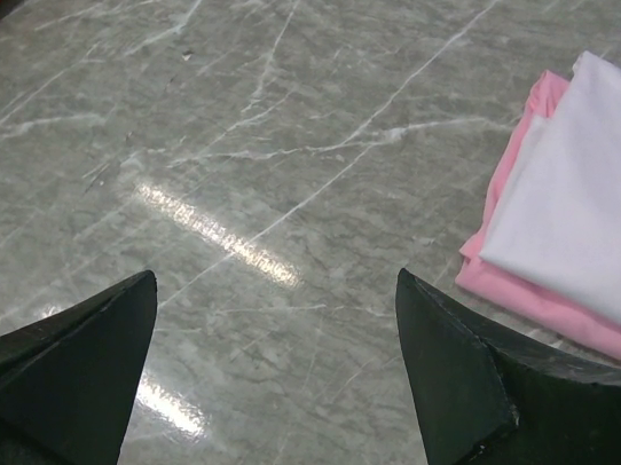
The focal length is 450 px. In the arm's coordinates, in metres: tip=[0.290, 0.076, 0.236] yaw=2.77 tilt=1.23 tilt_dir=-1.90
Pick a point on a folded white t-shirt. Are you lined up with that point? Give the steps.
Folded white t-shirt: pixel (591, 183)
Spot straight below the gripper: (324, 345)
Gap right in the image ≈ 0.200 m
Gap up in the image ≈ 0.106 m
Image right, in the arm's axes = (cos(yaw), sin(yaw)) = (cos(2.77), sin(2.77)) = (-0.932, 0.363)
Image up, in the arm's axes = (-sin(yaw), cos(yaw)) = (-0.363, -0.932)
Move = gap right × image right + gap up × image up = 0.200 × (-0.932, 0.363) + 0.106 × (-0.363, -0.932) = (-0.225, -0.026) m
Goal = tip + move = (0.290, 0.076) + (-0.225, -0.026) = (0.065, 0.050) m
Distance to move = √((-0.225)² + (-0.026)²) = 0.226 m
Lined up (within 0.02 m)? 0.226 ≥ 0.02, so no
